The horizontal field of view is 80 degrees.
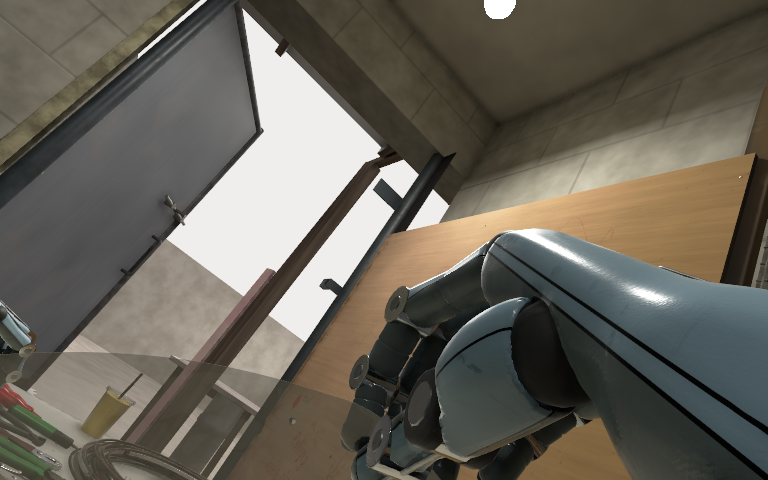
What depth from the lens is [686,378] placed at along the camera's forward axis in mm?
61

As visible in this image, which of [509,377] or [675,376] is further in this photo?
[509,377]

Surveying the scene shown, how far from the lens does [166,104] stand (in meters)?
1.56

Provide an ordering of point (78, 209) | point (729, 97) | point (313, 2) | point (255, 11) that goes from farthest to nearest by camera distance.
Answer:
point (255, 11)
point (313, 2)
point (78, 209)
point (729, 97)

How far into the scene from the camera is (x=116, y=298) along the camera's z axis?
9581 millimetres

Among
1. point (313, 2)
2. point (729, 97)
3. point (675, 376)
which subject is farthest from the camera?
point (313, 2)

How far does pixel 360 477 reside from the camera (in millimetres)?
168

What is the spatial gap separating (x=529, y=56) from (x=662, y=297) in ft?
5.72

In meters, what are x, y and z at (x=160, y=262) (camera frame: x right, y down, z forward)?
(-4.914, 0.495, 10.069)

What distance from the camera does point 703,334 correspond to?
0.06 m

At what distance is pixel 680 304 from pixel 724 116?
1.21 meters

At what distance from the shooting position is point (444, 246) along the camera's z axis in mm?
1253

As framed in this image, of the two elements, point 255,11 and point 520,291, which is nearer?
point 520,291

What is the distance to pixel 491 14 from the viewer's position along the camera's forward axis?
3.980 feet

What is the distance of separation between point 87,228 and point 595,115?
1.70 m

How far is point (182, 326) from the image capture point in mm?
10157

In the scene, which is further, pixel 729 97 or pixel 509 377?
pixel 729 97

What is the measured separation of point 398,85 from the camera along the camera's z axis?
1726 millimetres

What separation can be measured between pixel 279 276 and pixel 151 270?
8792mm

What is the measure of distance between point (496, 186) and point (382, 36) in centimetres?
70.8

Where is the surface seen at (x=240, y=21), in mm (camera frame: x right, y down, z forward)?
(-517, -787, 1649)

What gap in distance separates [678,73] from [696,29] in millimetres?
152

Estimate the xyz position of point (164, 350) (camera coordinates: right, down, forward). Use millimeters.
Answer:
(-4758, 2395, 9929)
